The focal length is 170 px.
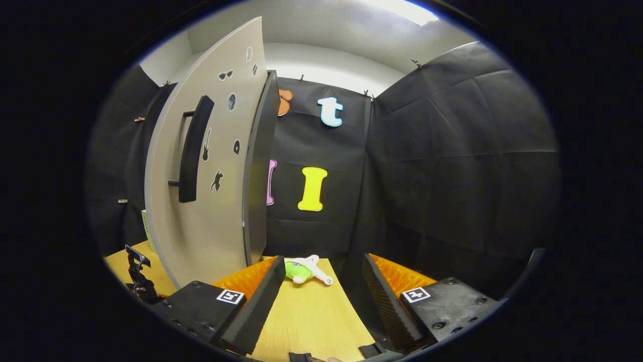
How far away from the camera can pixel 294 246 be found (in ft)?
3.323

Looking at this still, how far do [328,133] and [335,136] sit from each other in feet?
0.180

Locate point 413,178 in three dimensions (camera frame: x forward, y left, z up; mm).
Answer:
(688, -442, 38)

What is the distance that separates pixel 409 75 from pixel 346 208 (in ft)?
3.708

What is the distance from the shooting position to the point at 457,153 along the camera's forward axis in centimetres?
45.5

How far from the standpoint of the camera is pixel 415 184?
0.674 meters

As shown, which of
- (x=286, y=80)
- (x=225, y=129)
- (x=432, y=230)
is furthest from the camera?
(x=286, y=80)

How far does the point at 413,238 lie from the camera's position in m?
0.622

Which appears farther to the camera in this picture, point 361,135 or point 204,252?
point 361,135

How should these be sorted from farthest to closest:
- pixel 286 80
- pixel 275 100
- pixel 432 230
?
pixel 286 80, pixel 275 100, pixel 432 230

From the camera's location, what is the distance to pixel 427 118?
59.9cm

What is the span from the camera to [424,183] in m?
0.617

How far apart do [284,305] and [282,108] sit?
3.893 feet

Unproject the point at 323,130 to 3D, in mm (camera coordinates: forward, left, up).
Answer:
(1035, -6, 418)

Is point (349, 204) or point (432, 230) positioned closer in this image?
point (432, 230)

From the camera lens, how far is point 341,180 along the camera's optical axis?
42.92 inches

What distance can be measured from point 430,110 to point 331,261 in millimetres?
1288

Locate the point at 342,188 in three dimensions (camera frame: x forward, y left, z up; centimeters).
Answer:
(109.5, -13.8, -2.8)

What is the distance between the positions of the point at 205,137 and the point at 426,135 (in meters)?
0.822

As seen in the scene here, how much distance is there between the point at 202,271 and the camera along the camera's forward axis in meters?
0.170

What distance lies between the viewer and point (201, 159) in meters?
0.195

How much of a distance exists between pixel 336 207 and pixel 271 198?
444 mm

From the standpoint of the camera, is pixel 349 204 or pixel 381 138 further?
pixel 349 204
